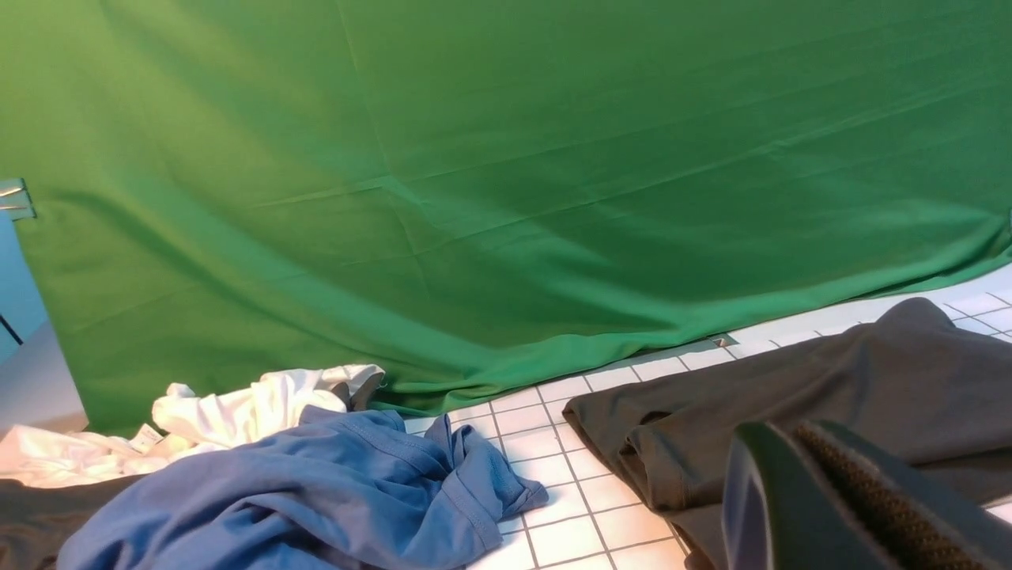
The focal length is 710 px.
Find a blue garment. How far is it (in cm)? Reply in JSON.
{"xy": [316, 490], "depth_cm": 44.1}
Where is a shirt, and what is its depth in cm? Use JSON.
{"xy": [791, 397], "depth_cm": 52.4}
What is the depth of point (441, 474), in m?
0.549
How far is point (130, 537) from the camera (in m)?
0.422
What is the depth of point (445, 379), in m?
0.691
